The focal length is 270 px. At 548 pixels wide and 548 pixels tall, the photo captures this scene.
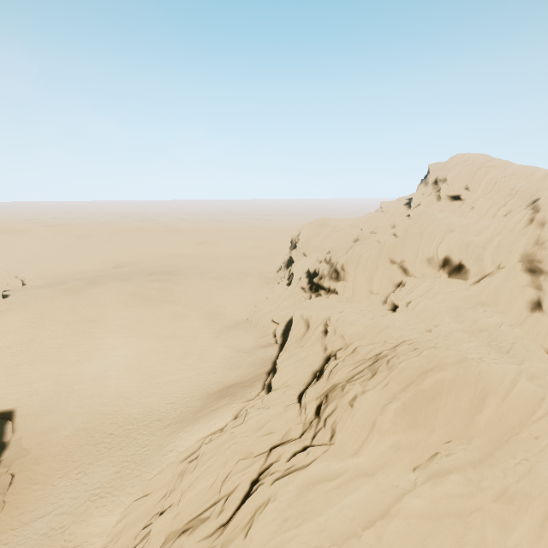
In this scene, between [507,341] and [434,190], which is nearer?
[507,341]

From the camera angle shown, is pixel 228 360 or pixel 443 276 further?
pixel 228 360

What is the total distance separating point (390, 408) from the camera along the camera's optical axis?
1298cm

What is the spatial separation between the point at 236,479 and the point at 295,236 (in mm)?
57189

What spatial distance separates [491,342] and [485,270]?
9825 millimetres

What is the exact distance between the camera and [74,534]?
17.6 meters

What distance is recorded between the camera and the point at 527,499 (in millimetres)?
11594

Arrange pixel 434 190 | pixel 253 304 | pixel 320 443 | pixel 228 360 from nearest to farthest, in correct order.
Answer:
1. pixel 320 443
2. pixel 228 360
3. pixel 434 190
4. pixel 253 304

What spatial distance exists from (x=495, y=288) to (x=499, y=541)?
775 inches

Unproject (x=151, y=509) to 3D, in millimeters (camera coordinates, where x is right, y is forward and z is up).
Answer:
(-7988, 17938, -15443)

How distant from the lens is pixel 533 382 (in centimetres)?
1534

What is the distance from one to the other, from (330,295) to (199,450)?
22.2 meters

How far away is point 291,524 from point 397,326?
15220 mm

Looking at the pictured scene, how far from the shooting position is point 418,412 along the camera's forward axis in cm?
1357

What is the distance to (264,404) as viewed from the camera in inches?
781

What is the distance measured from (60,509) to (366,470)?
21.6 meters

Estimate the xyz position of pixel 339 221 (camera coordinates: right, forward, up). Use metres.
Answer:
(15.02, 62.84, 12.08)

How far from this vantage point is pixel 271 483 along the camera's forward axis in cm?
1247

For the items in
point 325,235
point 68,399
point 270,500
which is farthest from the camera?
point 325,235

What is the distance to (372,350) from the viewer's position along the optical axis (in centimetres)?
1806

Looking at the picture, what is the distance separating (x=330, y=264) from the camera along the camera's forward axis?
123ft

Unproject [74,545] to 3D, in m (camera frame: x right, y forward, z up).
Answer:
(-12.46, 17.08, -16.94)

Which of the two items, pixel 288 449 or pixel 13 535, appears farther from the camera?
pixel 13 535
